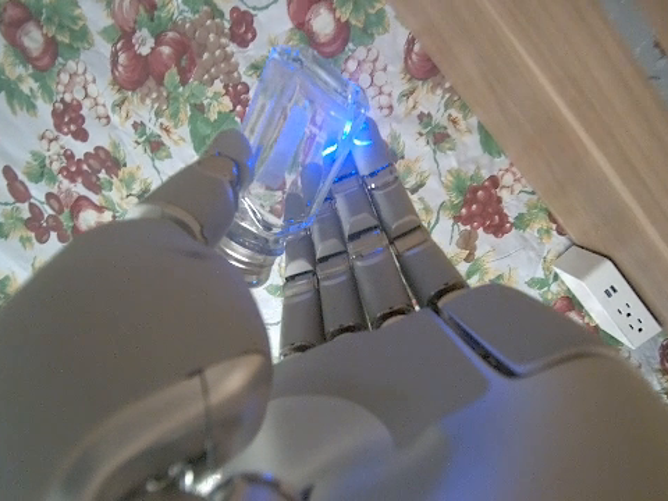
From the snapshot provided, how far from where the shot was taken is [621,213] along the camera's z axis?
13.02 inches

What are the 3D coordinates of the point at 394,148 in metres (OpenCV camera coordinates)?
(0.089, -0.138, 0.460)

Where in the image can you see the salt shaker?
(290, 153)

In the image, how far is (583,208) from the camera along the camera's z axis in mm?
385

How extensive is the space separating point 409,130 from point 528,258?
0.870 ft

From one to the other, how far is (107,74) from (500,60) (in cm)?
52.3

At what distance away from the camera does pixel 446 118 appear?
17.81 inches

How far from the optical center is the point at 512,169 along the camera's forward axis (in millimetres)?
467

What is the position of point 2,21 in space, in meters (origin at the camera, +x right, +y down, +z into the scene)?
(-0.482, -0.305, 0.460)

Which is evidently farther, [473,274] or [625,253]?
[473,274]

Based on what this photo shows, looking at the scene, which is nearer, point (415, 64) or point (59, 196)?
point (415, 64)

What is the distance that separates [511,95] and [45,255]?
0.722 metres

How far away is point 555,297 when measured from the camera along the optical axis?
51.1 cm

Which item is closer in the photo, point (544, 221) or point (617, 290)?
point (617, 290)

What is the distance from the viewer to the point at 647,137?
9.28 inches

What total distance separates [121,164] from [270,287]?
0.287 metres

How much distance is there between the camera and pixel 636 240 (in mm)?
340

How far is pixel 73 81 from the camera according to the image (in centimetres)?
46.7
